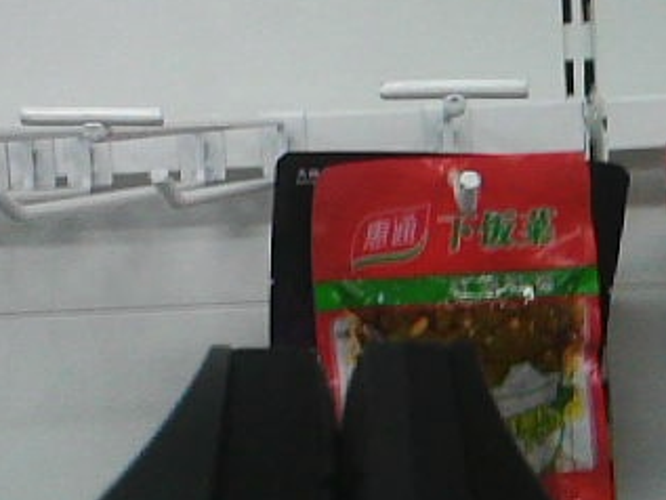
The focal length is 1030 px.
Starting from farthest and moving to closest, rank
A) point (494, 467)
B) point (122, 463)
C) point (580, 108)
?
1. point (122, 463)
2. point (580, 108)
3. point (494, 467)

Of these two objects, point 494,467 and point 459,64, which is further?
point 459,64

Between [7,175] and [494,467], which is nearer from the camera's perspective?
[494,467]

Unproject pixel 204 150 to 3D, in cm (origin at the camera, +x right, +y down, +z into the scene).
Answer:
(-7.3, -5.6, 58.6)

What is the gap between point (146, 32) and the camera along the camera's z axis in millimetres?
607

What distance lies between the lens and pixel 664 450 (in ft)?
2.06

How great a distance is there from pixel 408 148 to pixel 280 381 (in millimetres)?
478

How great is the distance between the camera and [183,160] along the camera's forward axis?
1.920ft

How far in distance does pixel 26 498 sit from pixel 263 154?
0.862 feet

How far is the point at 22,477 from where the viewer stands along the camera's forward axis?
65.5 centimetres

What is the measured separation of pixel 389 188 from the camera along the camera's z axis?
0.51 meters

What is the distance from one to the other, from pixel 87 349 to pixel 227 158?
0.500 feet

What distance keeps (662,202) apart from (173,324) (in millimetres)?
297

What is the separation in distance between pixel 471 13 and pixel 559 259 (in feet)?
0.53

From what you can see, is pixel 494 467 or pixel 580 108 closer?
pixel 494 467

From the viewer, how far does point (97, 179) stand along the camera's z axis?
1.944 ft

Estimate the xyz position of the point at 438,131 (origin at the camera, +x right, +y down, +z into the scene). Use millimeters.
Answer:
(59, -66, 574)

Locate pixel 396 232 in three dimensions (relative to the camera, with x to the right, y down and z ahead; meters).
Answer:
(0.032, -0.009, 0.521)

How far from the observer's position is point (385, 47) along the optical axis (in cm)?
60.1

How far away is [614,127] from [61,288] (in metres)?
0.34

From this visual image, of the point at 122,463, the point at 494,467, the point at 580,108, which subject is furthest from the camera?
the point at 122,463

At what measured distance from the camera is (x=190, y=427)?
98 mm

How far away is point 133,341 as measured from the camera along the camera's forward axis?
638mm
